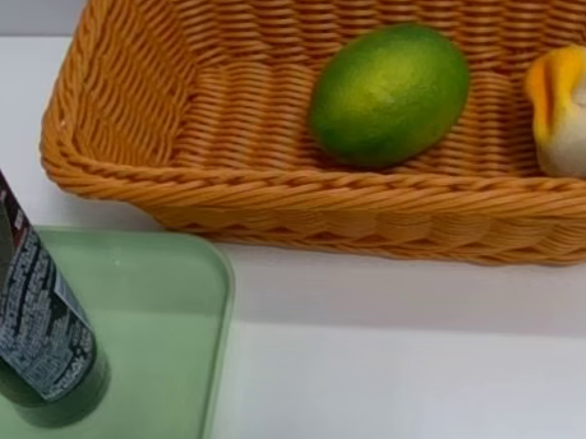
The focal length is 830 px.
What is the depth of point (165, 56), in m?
0.465
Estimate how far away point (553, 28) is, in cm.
45.2
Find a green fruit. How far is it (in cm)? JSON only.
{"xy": [395, 82], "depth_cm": 39.1}
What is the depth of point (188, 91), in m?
0.481
